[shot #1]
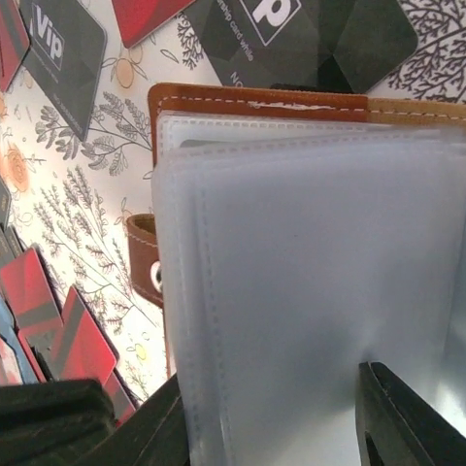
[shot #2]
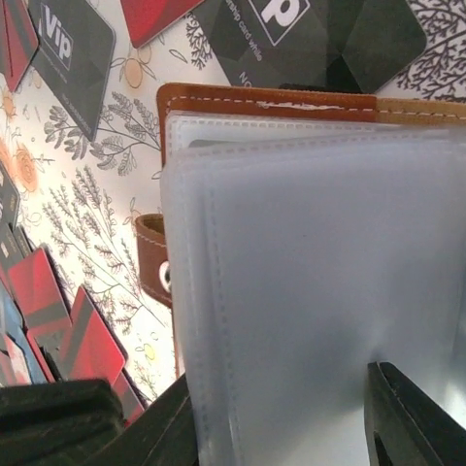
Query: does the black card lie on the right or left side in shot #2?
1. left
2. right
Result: 2. right
